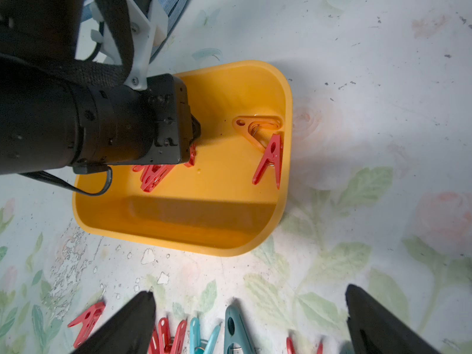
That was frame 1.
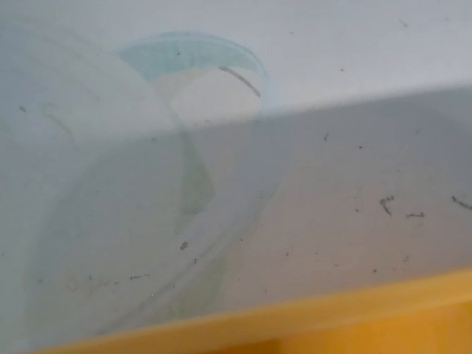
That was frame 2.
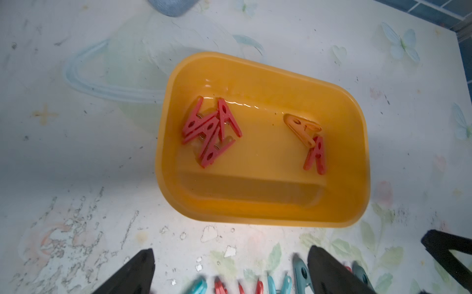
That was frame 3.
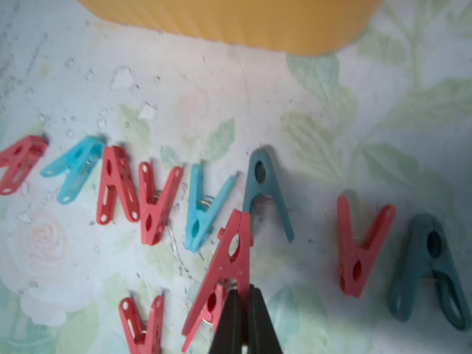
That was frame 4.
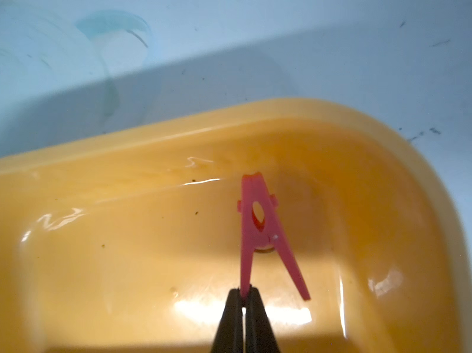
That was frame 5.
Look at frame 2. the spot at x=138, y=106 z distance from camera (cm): 13.2
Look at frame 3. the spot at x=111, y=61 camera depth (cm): 21.4
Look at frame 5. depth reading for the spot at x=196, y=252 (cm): 13.1
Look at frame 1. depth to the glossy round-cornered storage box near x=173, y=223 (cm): 25.4
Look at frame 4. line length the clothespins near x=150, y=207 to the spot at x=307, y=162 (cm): 11.3
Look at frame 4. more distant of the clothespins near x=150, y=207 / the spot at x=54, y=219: spot at x=54, y=219
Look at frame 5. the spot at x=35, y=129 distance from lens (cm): 15.0
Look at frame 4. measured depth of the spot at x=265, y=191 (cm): 12.4
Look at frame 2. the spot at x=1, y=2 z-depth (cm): 13.5
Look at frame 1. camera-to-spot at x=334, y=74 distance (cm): 22.5
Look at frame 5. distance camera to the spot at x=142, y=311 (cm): 13.6
